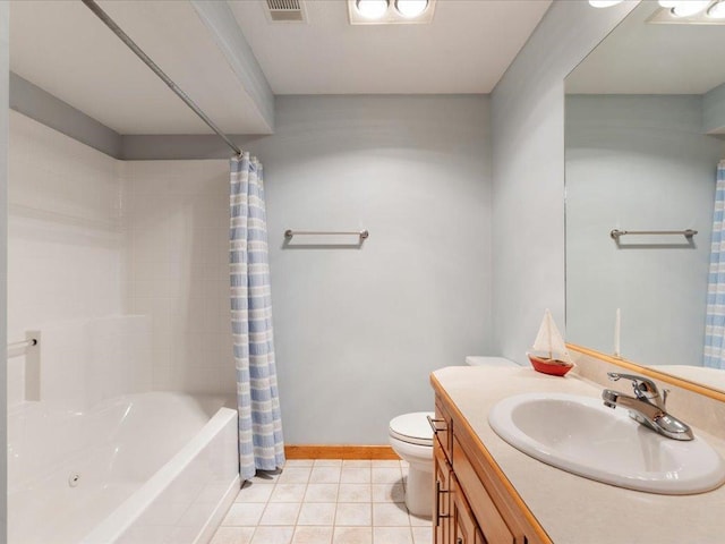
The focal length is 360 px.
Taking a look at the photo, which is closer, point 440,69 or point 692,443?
point 692,443

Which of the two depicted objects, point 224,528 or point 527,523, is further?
point 224,528

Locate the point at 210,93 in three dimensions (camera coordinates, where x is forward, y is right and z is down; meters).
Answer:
(1.90, -0.80, -0.94)

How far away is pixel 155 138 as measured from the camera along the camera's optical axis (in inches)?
98.9

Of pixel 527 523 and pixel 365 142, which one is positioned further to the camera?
pixel 365 142

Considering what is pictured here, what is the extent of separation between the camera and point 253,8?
1.66 meters

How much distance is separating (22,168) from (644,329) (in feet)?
8.91

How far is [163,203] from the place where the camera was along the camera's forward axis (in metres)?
2.51

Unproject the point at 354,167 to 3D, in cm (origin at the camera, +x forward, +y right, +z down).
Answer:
(243, -6, -71)

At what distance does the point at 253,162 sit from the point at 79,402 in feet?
5.59

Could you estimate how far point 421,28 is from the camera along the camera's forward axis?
1805 millimetres

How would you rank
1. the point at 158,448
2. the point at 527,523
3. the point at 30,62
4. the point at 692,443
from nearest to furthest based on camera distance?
1. the point at 527,523
2. the point at 692,443
3. the point at 30,62
4. the point at 158,448

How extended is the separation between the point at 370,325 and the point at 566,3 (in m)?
1.93

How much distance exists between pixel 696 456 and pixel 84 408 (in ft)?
8.78

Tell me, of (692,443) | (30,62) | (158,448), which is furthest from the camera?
(158,448)

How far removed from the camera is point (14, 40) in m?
1.51

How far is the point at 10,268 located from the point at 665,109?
8.71ft

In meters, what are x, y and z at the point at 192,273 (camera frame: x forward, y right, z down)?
(2.51, -1.18, 0.01)

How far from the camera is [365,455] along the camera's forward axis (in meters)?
2.41

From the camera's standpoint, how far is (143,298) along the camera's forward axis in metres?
2.50

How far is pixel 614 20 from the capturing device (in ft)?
4.09

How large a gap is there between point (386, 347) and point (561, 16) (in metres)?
1.97

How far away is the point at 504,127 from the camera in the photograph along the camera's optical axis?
2.21 metres
